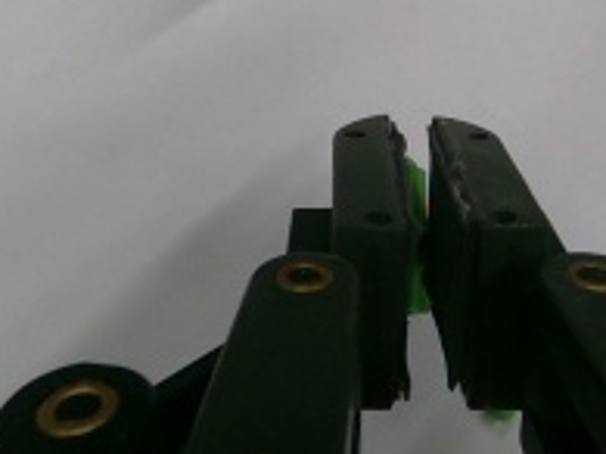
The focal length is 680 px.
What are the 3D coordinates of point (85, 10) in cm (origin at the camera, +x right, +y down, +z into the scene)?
(-4.5, -4.5, 14.2)

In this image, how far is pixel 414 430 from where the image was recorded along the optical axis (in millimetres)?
125

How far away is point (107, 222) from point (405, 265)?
2.75 inches

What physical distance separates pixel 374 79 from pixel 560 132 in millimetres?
44

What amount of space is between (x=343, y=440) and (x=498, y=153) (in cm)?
5.3

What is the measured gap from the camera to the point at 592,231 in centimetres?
14.0

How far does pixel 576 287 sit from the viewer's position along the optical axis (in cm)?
7.1

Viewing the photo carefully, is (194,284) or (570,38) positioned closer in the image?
(194,284)

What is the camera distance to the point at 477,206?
81 mm

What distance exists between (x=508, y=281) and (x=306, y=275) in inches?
0.94

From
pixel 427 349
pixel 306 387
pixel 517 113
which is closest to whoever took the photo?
pixel 306 387

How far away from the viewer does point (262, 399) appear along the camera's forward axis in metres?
0.059

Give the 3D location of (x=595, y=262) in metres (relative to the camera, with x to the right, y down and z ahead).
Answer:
(0.033, 0.004, 0.074)

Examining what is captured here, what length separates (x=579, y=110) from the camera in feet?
0.488

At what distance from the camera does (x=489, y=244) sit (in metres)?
0.078

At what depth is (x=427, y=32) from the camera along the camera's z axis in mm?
150

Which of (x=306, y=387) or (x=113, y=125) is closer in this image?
(x=306, y=387)

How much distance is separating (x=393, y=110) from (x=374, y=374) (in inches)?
2.98

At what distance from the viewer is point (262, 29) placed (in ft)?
0.478

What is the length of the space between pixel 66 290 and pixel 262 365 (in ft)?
0.243

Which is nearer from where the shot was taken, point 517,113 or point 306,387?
point 306,387

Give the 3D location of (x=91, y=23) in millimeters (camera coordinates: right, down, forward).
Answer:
(-43, -42, 142)

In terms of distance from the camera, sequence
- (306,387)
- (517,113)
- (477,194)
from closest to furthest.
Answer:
(306,387), (477,194), (517,113)
